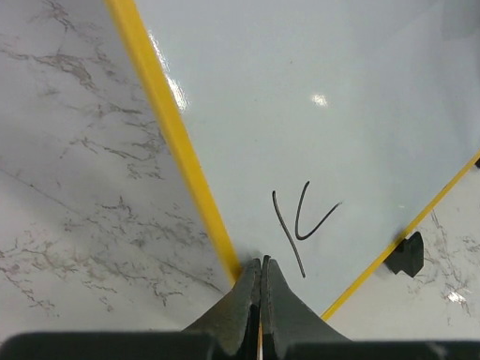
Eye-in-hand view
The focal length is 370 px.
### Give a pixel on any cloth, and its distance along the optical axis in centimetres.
I can't spot any cloth.

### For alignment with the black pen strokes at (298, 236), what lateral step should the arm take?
Approximately 1.6cm to the right.

